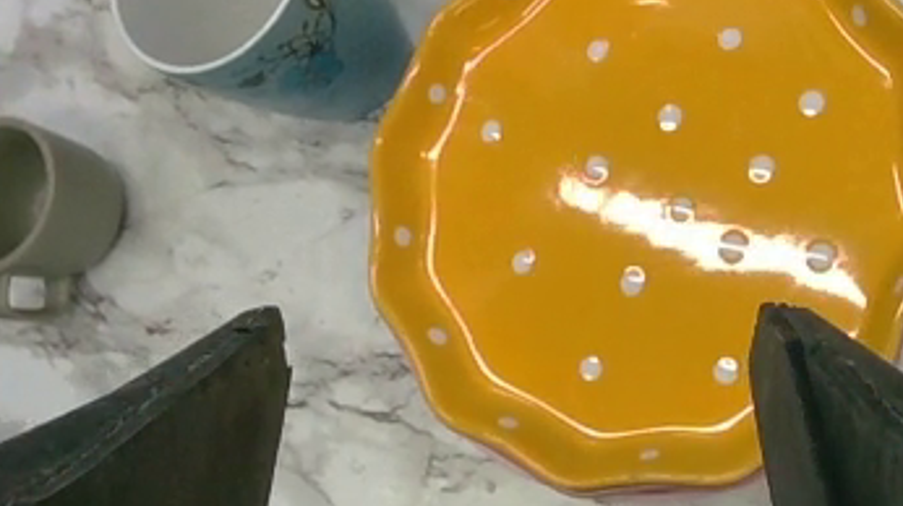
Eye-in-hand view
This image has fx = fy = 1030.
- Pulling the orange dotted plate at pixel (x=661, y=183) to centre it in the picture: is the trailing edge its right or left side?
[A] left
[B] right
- B
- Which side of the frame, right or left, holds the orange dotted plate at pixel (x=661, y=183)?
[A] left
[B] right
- B
